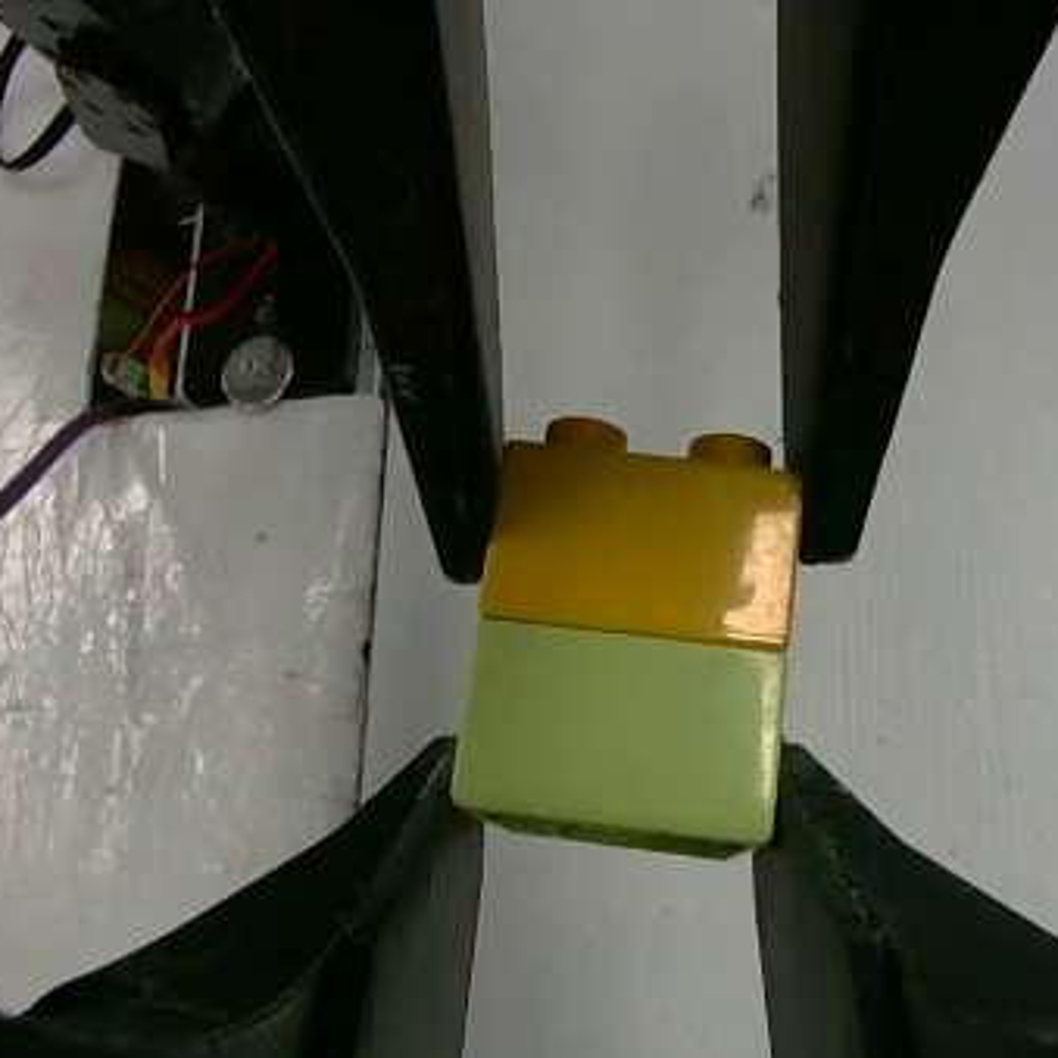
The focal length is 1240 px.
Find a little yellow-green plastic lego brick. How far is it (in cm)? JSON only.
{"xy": [603, 738], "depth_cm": 11.9}
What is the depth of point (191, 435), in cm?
46.9
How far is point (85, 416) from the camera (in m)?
0.484
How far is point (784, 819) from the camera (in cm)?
11.7
